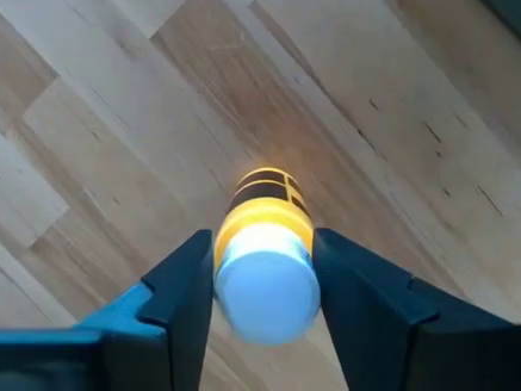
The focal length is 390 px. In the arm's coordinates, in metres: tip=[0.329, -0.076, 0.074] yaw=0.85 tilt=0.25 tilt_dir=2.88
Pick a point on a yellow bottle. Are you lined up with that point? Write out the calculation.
Yellow bottle: at (266, 283)
Going straight down, the gripper lands at: (270, 241)
Gap right in the image ≈ -0.001 m
Gap up in the image ≈ -0.005 m
Image right, in the arm's axes = (cos(yaw), sin(yaw)) = (cos(0.85), sin(0.85)) = (0.660, 0.751)
Image up, in the arm's axes = (-sin(yaw), cos(yaw)) = (-0.751, 0.660)
Move = gap right · image right + gap up · image up = -0.001 · (0.660, 0.751) + (-0.005) · (-0.751, 0.660) = (0.003, -0.004) m
Goal = tip + move = (0.329, -0.076) + (0.003, -0.004) = (0.332, -0.080) m
Distance to move = √(0.003² + (-0.004)²) = 0.005 m
Lined up (within 0.02 m)? 0.005 < 0.02, so yes
